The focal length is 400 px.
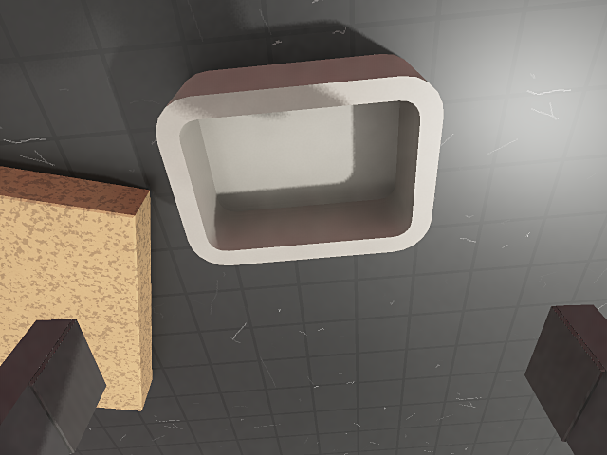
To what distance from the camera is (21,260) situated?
182mm

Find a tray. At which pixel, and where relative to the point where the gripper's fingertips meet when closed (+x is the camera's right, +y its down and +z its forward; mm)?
(303,158), offset (-2, -61, 82)

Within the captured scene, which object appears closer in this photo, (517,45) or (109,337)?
(517,45)

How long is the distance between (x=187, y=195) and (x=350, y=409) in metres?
0.22

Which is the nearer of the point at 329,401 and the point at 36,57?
the point at 36,57

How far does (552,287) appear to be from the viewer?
0.768 feet

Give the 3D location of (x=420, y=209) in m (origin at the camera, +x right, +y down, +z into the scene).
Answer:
(0.047, -0.007, 0.160)

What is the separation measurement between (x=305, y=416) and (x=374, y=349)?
0.294 ft

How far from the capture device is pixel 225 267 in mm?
219

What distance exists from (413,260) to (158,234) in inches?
5.35

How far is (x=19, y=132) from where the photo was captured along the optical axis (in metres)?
0.17

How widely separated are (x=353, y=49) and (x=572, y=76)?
0.302ft

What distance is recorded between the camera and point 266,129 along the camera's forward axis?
0.17 metres

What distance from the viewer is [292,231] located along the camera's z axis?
0.18 meters

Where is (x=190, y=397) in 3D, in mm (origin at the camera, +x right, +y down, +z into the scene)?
(-81, 122, 287)

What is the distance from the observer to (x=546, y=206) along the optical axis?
201 mm

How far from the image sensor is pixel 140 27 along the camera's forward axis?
15.1 centimetres
